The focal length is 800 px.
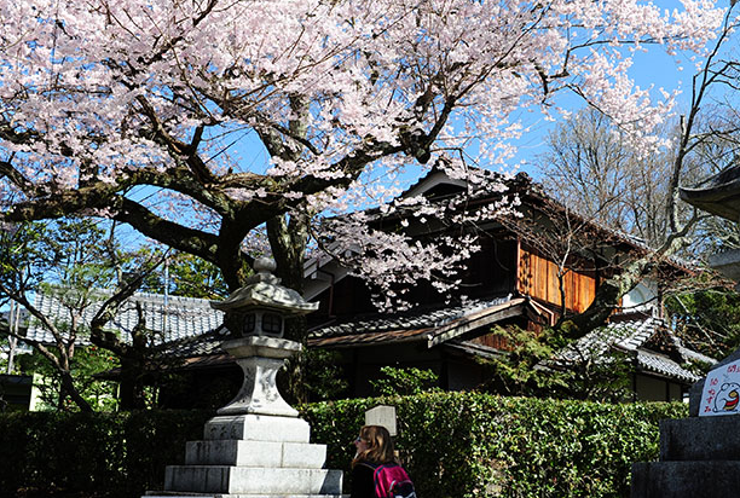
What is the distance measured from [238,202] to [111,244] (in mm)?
9176

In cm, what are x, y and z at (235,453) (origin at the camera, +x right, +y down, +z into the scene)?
(-162, 246, 961)

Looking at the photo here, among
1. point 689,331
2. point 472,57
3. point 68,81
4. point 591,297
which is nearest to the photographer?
point 68,81

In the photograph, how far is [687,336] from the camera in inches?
836

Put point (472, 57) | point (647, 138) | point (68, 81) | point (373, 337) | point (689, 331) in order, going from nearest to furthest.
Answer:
point (68, 81)
point (472, 57)
point (647, 138)
point (373, 337)
point (689, 331)

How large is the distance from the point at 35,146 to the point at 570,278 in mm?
13087

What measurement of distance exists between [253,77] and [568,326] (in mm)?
7529

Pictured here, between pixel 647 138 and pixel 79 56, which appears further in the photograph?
pixel 647 138

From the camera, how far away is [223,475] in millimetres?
9483

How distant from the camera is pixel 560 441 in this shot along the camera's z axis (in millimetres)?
12332

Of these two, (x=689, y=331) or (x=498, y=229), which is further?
(x=689, y=331)

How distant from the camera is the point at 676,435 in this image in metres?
5.86

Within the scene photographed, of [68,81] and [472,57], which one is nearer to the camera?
[68,81]

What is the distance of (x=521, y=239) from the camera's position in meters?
17.9

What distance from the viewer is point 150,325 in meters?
30.0

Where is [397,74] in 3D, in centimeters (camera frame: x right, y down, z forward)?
(45, -287, 1315)

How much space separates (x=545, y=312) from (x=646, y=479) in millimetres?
11528

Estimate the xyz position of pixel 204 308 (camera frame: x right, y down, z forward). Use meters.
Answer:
(-6.23, 2.27, 30.41)

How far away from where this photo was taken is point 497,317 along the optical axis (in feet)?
54.4

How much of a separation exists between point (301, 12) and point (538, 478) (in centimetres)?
757

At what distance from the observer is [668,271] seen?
19.8m

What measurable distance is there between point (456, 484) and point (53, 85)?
7.59 metres

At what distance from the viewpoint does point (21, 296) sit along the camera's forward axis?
1916cm
